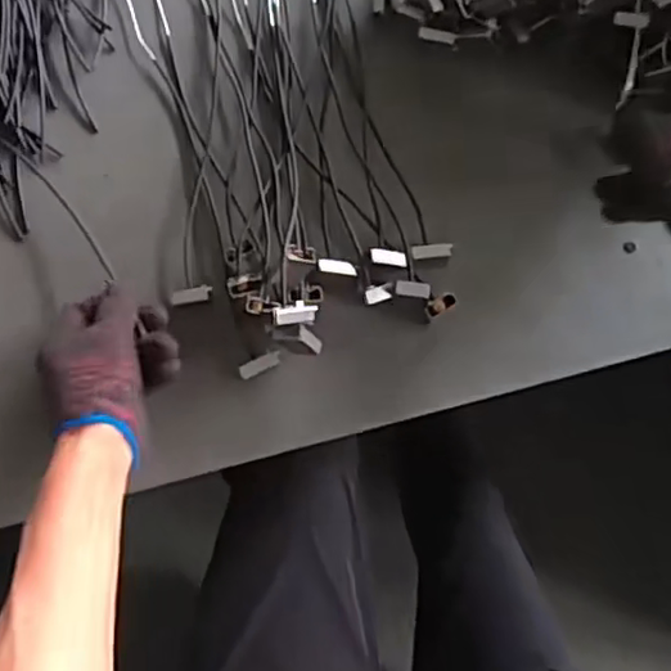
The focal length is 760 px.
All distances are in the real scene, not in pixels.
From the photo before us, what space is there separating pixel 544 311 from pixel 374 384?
0.517 feet

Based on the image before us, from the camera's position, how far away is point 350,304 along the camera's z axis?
2.040 feet

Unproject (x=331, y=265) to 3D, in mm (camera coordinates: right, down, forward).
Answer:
(-6, -61, 621)

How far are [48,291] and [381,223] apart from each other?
0.966 feet

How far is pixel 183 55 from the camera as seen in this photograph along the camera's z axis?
2.190ft

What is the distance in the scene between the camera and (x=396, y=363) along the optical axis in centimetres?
63.1

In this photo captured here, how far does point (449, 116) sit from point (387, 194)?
112 mm

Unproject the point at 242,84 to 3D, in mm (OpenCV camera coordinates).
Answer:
(-86, -231, 660)

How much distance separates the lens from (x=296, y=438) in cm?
63.8

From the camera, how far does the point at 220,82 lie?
0.659 metres

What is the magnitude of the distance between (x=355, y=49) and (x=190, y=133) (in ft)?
0.567

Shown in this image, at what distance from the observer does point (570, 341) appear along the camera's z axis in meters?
0.660

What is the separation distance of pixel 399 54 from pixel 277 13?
122mm

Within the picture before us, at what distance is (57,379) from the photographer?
0.544 metres

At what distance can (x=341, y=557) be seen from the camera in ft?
2.240

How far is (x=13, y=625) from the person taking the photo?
46.2cm

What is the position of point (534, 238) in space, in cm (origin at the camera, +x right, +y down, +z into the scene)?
(17.4, -9.2, 68.5)
